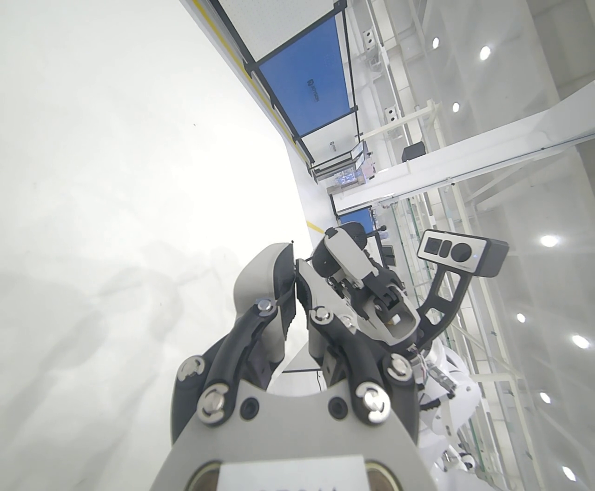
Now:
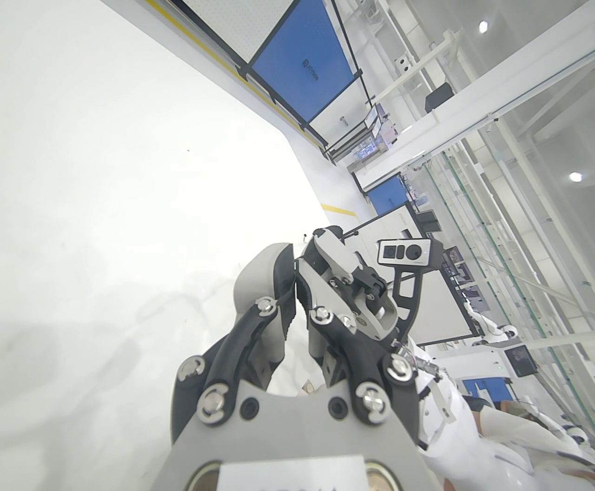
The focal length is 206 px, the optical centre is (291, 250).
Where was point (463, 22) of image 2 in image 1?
[442, 98]
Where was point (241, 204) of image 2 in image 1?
[235, 194]
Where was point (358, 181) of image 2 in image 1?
[334, 203]
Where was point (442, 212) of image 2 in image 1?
[398, 249]
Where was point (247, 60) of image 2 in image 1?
[256, 59]
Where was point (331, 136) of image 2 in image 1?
[319, 155]
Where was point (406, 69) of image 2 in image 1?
[392, 119]
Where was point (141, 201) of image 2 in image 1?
[137, 160]
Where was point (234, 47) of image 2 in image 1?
[246, 42]
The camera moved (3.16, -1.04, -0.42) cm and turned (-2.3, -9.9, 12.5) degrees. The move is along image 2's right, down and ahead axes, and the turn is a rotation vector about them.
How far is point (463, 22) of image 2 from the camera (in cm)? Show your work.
Match in image 1: (442, 98)
Lens distortion: small
Without the rotation = (442, 98) rotated by (2.3, 9.9, -12.5) degrees = (465, 21)
Shift in x = 465 - 463 = 2 px, too small to triangulate
Depth by eye ≈ 300.9 cm
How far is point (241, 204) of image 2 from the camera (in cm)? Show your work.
Match in image 1: (235, 194)
Lens distortion: small
Without the rotation = (235, 194) rotated by (2.3, 9.9, -12.5) degrees = (260, 197)
Shift in x = 260 - 241 = 19 px
Pixels from centre = 260 - 291 = -31 px
Depth = (focal length × move right - pixels from centre × move ahead) / shift = (206 × 3.16 - (-31) × (-0.42)) / 19 = (650.96 - 13.02) / 19 = 637.94 / 19 = 33.6 cm
